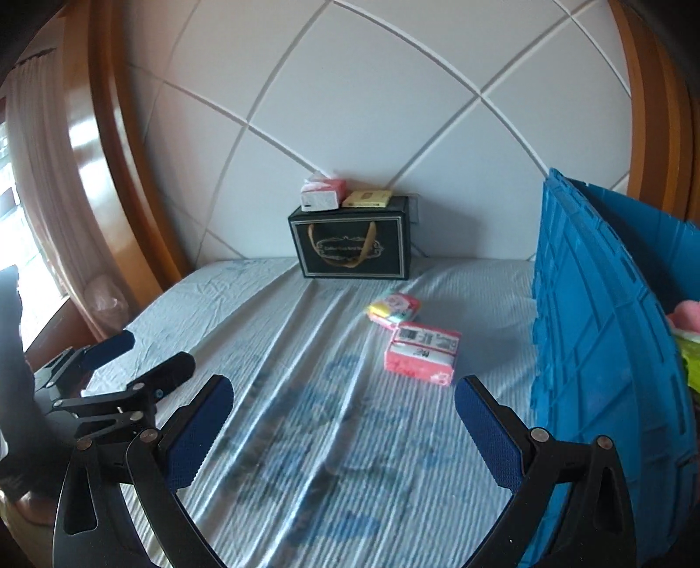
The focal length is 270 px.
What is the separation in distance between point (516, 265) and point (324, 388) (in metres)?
0.570

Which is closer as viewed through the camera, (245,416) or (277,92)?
(245,416)

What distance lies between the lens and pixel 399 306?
499mm

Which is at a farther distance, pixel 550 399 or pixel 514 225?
pixel 514 225

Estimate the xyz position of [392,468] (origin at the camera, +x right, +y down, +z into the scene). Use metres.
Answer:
(0.065, 0.232, 0.311)

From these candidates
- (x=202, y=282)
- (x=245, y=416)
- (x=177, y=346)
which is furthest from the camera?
(x=202, y=282)

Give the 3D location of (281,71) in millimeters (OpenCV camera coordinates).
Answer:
(-154, -555, 469)

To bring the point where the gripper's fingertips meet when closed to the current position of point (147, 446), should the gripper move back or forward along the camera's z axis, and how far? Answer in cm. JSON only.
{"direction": "back", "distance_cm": 7.2}

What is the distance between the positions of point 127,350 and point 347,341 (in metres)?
0.391

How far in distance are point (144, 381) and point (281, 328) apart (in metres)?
0.459

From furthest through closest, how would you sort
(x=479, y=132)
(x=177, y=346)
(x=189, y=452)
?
(x=177, y=346) → (x=479, y=132) → (x=189, y=452)

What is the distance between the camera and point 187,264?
3.007ft

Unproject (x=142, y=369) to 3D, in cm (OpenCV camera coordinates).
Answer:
(-50.9, 17.9, 52.3)

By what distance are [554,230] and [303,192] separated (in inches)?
19.28

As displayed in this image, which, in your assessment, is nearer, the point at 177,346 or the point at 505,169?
the point at 505,169

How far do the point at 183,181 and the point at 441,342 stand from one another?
2.973ft

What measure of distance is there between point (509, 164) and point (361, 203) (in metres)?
0.372

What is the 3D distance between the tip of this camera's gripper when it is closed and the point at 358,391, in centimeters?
31.6

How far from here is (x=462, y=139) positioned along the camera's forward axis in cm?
49.0

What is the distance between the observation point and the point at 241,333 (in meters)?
0.578

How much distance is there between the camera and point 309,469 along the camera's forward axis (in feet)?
1.066

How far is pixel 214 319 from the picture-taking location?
2.089ft

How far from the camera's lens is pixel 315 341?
1.720 feet

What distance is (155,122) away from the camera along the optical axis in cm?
59.4

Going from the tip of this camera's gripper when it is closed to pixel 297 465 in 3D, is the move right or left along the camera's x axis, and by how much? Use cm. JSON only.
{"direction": "left", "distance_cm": 7.0}

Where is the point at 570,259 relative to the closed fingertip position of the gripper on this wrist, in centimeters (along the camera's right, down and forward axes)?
(24.5, -7.9, 8.6)

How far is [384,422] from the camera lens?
1.217 ft
